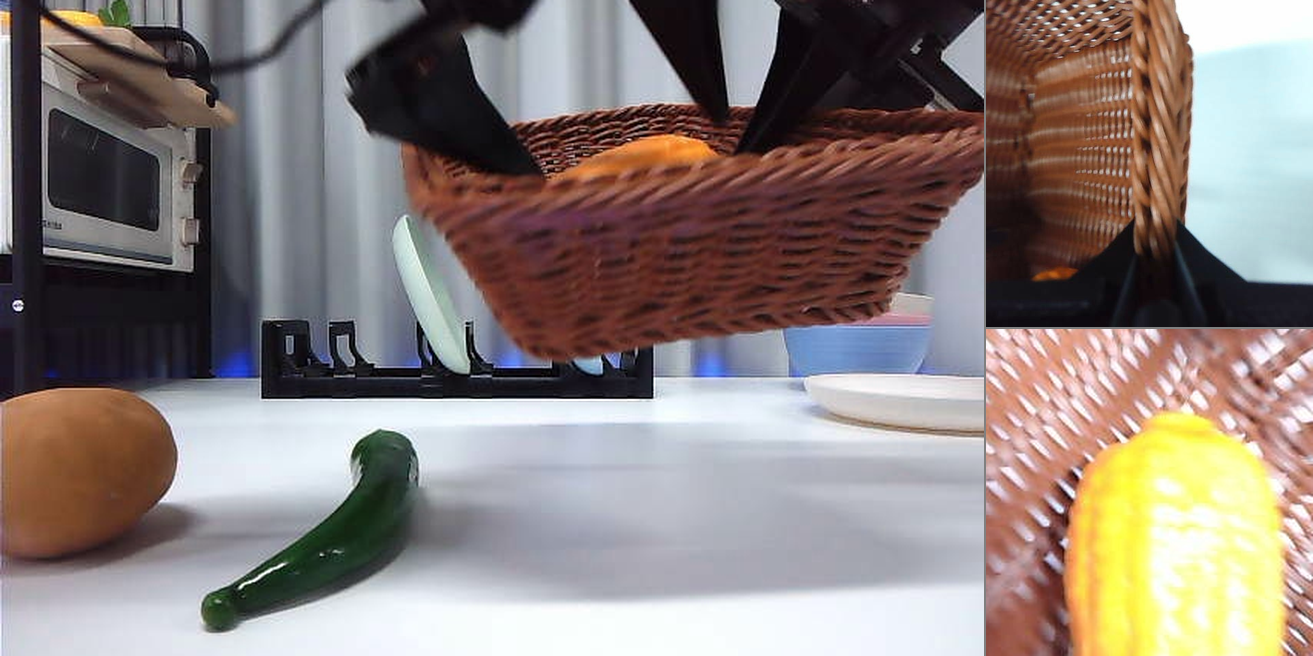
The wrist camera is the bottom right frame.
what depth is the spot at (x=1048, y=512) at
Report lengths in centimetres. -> 16.8 centimetres.
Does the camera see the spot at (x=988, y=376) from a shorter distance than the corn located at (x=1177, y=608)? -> No.
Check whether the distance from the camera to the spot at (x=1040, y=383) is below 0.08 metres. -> No.
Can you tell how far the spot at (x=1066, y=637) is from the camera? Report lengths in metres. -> 0.156 metres.
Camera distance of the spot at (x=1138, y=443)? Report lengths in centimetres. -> 14.0 centimetres.
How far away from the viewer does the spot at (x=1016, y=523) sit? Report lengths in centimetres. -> 16.4 centimetres.
